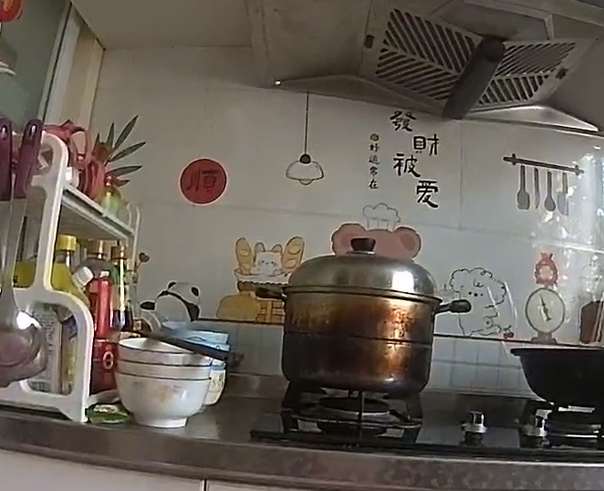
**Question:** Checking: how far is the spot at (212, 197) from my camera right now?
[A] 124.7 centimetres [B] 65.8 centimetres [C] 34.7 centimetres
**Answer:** A

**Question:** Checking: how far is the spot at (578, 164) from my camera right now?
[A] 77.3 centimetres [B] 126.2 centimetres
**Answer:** B

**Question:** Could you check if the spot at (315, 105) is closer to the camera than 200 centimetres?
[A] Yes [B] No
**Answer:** A

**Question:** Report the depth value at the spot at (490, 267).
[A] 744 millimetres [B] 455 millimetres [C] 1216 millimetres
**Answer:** C

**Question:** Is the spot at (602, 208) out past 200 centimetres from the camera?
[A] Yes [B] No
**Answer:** B

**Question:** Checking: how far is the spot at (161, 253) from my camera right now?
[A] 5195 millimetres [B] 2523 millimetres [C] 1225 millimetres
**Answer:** C

